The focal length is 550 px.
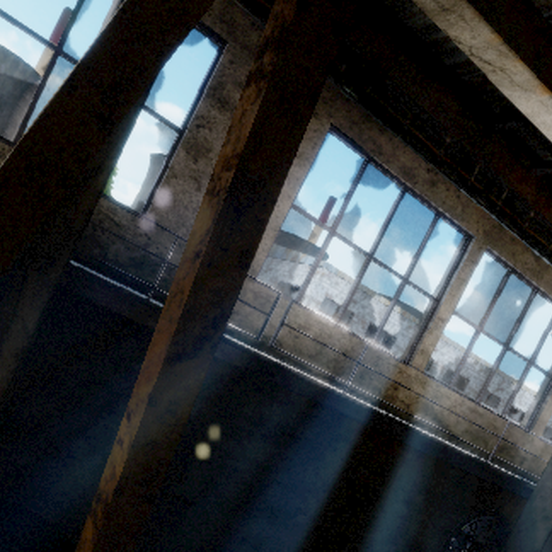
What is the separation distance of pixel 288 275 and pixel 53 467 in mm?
33202

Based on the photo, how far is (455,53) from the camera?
9.48 m

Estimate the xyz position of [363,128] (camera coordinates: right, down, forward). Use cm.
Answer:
(127, -222, 913)

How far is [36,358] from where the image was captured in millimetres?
6853

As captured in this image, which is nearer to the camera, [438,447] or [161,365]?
[161,365]

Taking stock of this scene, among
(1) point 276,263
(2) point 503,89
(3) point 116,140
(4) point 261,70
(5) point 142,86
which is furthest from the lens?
(1) point 276,263

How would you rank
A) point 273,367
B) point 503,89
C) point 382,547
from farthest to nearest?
point 382,547 > point 503,89 > point 273,367

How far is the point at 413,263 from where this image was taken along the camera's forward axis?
1018cm

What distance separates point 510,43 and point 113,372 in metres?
5.93

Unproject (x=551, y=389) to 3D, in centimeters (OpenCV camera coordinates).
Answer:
(583, 254, 1274)

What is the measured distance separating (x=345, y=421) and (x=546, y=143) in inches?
208

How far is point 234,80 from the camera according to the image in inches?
310

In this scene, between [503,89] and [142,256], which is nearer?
[503,89]

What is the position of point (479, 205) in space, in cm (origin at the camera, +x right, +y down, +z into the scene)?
(349, -117, 1062)

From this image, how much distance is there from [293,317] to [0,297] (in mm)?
5655

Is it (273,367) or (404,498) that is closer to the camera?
(273,367)

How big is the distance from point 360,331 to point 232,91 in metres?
33.0

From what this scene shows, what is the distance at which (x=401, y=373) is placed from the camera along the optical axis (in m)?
10.3

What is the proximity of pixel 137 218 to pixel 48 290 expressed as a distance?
3517 millimetres

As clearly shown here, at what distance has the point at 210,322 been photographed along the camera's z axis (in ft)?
11.2

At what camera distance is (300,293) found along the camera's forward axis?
9028mm

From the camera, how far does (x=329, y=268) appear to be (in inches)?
1461

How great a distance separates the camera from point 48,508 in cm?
716
